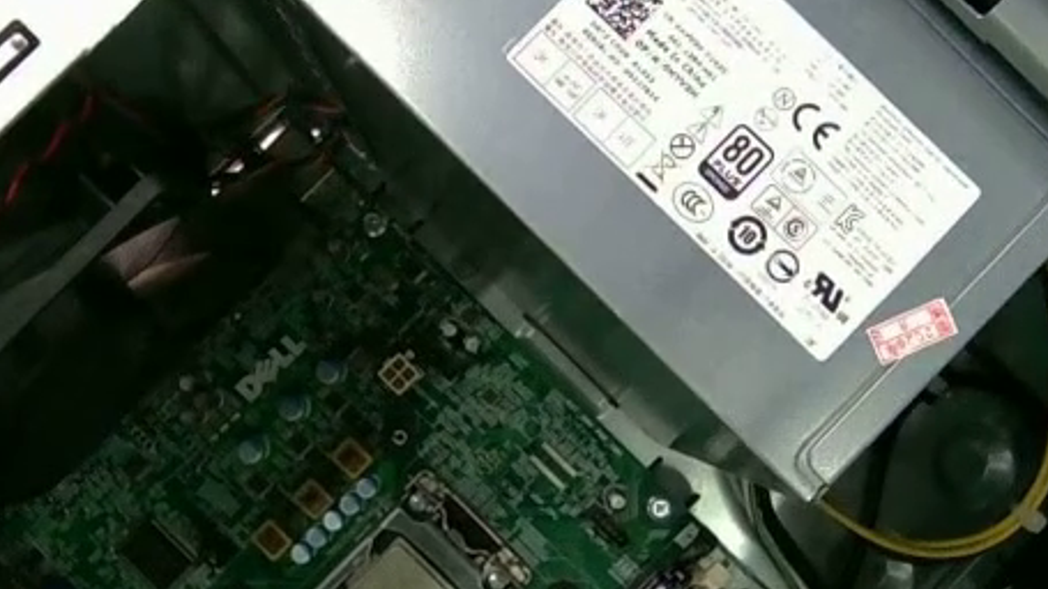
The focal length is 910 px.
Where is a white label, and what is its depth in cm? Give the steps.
Pixel: (699, 81)
Endpoints: (662, 210), (825, 42)
Apparent size = sqrt((825 - 662)**2 + (210 - 42)**2) = 234 px
Physical size ~ 4.2 cm
Depth = focal length * physical size / apparent size = 910 * 4.2 / 234 = 16.3 cm
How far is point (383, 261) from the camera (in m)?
0.30
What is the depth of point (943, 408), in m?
0.31
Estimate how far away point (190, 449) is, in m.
0.30
